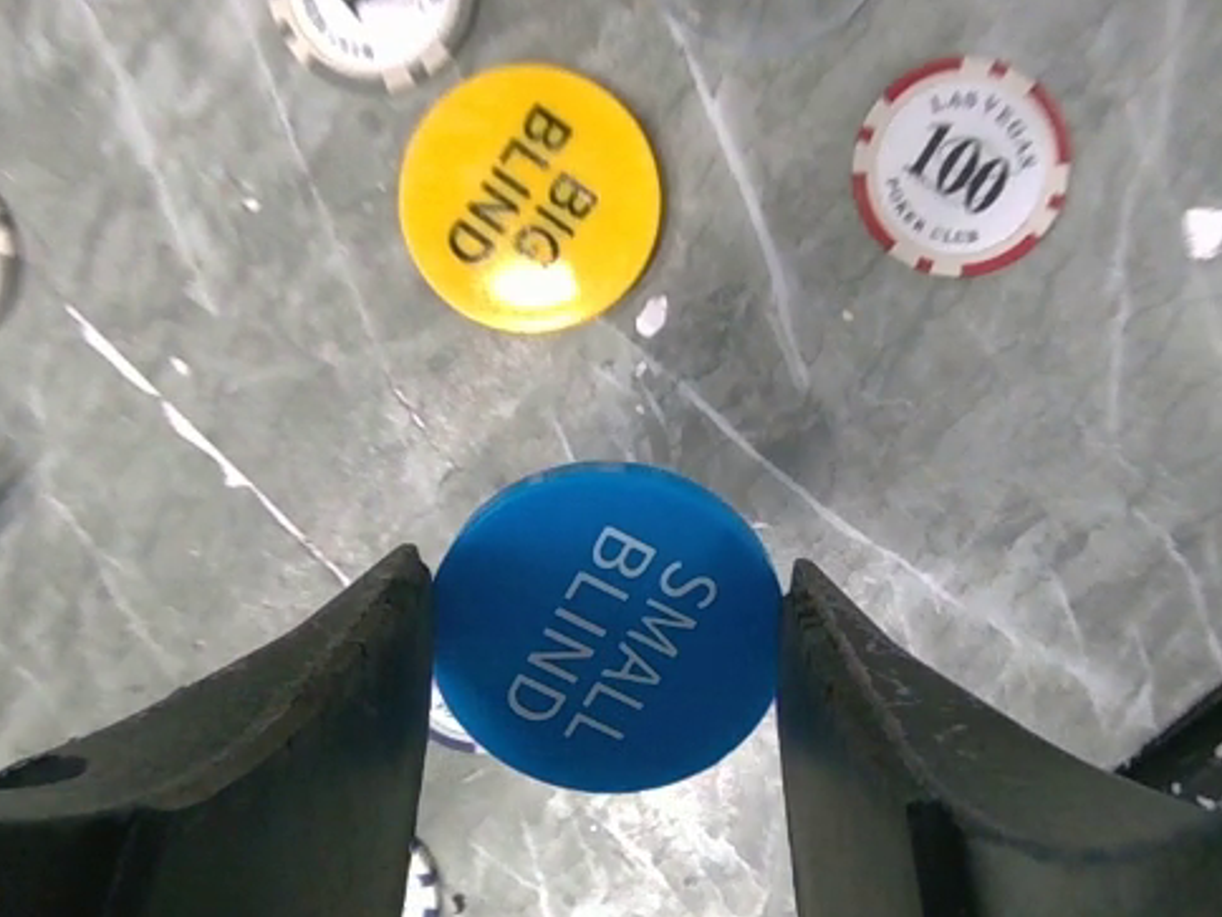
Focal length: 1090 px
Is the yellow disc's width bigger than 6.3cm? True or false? False.
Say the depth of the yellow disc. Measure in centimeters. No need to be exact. 21
